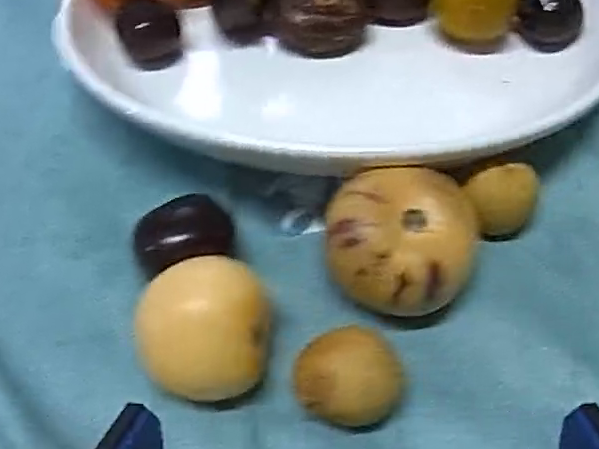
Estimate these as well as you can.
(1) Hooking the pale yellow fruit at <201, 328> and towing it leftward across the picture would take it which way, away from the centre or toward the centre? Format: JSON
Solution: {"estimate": "away from the centre"}
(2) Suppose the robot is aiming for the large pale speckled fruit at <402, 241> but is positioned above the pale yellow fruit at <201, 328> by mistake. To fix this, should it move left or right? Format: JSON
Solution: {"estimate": "right"}
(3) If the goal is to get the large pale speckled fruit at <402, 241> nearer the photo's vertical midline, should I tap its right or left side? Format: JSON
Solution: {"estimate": "right"}
